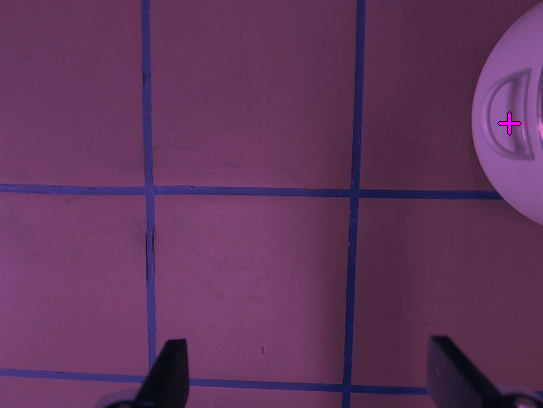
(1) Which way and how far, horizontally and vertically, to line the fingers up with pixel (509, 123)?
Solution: Aiming the tool tip at pixel (509, 123) without moving forward requires 7.2 inches right and 4.2 inches up.
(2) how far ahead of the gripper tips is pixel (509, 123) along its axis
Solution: Along the tool axis, pixel (509, 123) sits beyond the tool tip by 6.8 inches.
